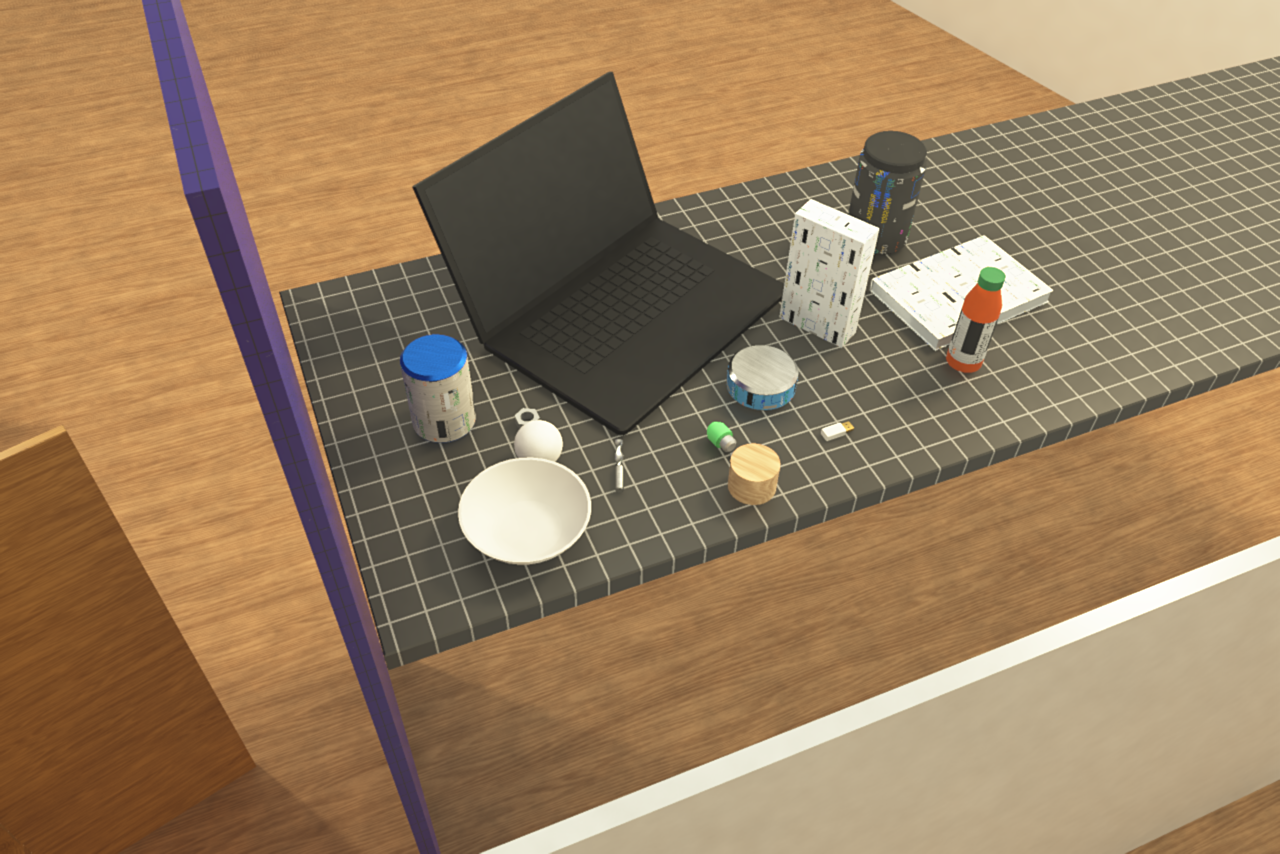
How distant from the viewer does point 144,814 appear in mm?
1802

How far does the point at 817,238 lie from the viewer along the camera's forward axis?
1.279m

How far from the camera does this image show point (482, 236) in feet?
4.303

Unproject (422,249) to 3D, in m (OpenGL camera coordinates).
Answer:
(-0.601, 0.490, -2.942)

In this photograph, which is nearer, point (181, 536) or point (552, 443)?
point (552, 443)

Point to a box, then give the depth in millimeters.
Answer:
(827, 272), 1302 millimeters

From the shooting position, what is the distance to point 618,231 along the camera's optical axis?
1.472 meters

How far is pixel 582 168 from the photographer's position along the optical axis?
4.615ft

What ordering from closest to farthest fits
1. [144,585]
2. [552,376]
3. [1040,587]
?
1. [552,376]
2. [144,585]
3. [1040,587]

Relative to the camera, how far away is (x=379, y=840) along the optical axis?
1.846 meters

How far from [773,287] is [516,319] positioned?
345 millimetres

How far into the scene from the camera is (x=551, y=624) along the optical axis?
2144 millimetres

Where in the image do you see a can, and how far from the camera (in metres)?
(438, 388), 1.173 metres

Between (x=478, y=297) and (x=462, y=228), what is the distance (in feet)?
0.287

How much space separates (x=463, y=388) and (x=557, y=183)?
0.341 meters

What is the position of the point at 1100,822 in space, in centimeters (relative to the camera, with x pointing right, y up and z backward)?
(68.3, -58.7, -158.0)

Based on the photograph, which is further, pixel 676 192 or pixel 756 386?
pixel 676 192

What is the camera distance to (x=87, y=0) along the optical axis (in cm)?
387.6

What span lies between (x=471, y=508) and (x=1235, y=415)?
2159 mm
